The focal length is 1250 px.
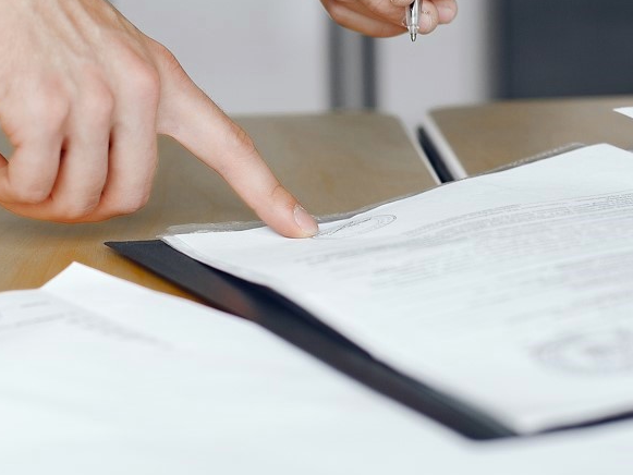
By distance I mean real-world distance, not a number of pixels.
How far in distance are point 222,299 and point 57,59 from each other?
150mm

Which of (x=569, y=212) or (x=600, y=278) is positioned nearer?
(x=600, y=278)

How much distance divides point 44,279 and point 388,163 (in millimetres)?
295

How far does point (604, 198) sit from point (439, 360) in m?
0.21

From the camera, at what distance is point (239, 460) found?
0.36 m

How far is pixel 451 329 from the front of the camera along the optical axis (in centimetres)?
44

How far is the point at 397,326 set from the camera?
0.45 metres

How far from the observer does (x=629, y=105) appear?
3.04 feet

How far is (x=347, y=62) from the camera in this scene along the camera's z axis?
7.59ft

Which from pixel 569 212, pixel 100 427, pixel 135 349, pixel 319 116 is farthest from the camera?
pixel 319 116

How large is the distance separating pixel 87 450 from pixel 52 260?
0.81 ft

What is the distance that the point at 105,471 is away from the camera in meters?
0.35

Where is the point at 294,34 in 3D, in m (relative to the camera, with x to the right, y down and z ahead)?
(-0.04, -0.39, 2.40)

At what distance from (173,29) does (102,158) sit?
1.75m

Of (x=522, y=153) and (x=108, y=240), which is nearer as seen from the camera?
(x=108, y=240)

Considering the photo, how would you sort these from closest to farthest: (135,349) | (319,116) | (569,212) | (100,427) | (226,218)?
1. (100,427)
2. (135,349)
3. (569,212)
4. (226,218)
5. (319,116)

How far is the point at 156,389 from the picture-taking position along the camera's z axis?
0.42 meters

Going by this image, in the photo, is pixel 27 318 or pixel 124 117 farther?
pixel 124 117

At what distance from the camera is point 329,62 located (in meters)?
2.35

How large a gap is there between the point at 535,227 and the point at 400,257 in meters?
0.07

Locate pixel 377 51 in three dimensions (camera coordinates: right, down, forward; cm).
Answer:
(11, -35, 236)

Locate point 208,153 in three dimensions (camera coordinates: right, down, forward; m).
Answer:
(-0.05, -0.04, 0.63)

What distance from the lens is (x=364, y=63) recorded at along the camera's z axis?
2.32 meters
